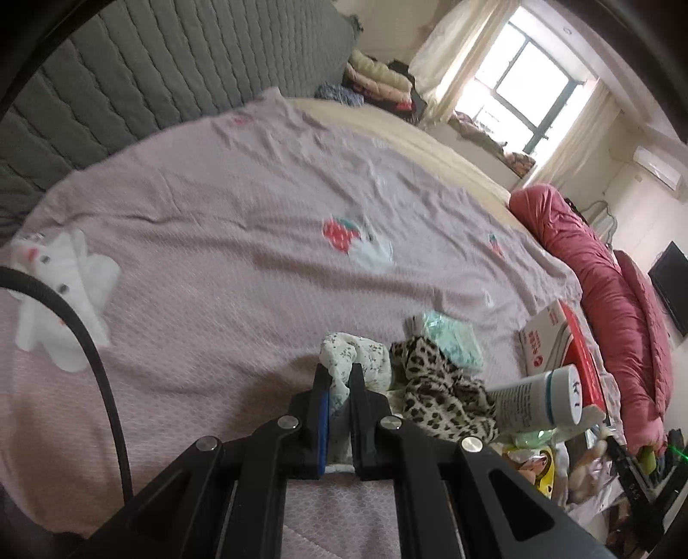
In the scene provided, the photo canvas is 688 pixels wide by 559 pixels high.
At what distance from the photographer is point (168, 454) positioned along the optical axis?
0.317 feet

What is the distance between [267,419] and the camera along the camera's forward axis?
0.14 metres

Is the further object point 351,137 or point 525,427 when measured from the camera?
point 351,137

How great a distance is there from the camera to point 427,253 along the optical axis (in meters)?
0.34

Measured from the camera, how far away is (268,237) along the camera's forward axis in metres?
0.23

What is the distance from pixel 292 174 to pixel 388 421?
1.059ft

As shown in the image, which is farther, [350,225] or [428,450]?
[350,225]

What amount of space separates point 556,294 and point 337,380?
0.74m

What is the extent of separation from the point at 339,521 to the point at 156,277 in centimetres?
18.8

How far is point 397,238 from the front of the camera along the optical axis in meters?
0.33

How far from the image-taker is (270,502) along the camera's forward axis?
4.5 centimetres

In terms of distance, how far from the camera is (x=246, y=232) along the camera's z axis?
0.22m

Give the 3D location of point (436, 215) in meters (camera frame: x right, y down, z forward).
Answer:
(0.172, -0.152, 0.435)

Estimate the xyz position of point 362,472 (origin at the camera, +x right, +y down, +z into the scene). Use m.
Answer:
(0.006, 0.049, 0.063)

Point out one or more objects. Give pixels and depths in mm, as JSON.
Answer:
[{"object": "red tissue box", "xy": [559, 339], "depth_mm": 249}, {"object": "white floral cloth", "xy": [351, 354], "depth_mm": 122}, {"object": "lilac bedsheet", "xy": [224, 240], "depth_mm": 187}]

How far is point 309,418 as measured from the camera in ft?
0.26

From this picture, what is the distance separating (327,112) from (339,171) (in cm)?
51.6

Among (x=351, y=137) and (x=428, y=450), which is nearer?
(x=428, y=450)
